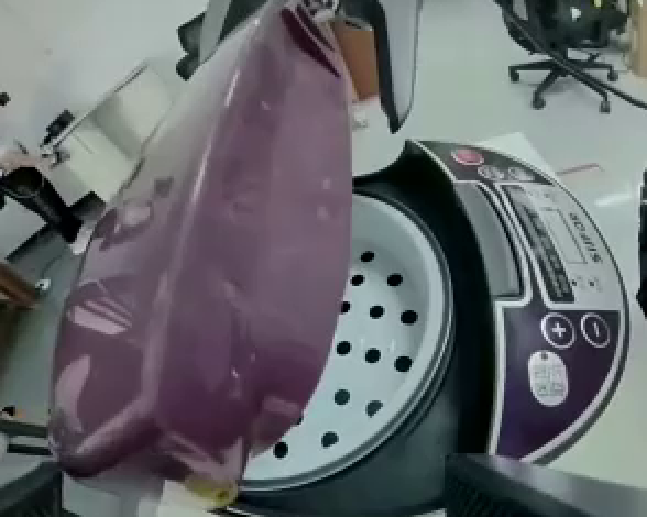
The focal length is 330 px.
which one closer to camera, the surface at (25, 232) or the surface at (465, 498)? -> the surface at (465, 498)
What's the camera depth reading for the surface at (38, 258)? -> approx. 2.57m
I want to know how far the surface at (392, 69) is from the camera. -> approx. 0.19m
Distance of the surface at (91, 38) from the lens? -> approx. 1.81m
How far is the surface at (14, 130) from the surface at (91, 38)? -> approx. 1.16m
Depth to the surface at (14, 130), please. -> approx. 2.06m
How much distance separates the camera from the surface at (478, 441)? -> approx. 0.12m
